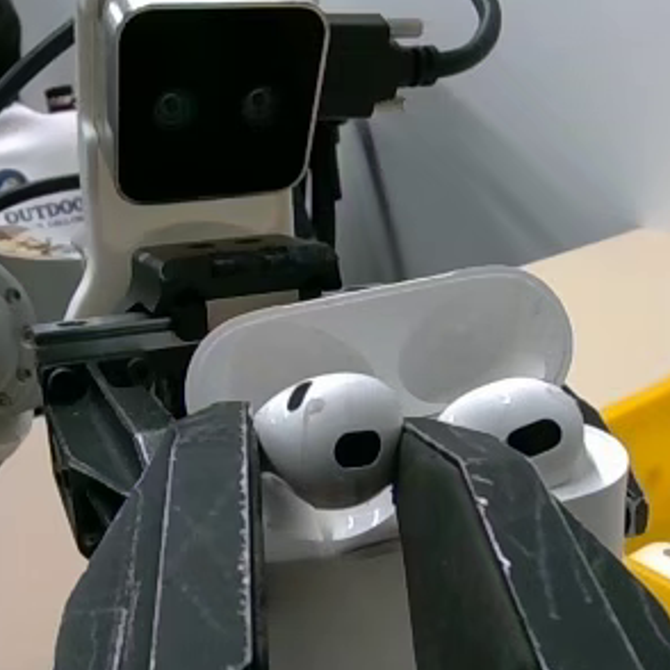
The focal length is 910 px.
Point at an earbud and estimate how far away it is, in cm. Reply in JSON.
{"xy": [324, 440], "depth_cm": 9.5}
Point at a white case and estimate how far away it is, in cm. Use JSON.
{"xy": [340, 632], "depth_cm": 11.5}
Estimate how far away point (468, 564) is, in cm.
7.2
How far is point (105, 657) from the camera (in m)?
0.06
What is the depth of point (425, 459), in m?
0.09
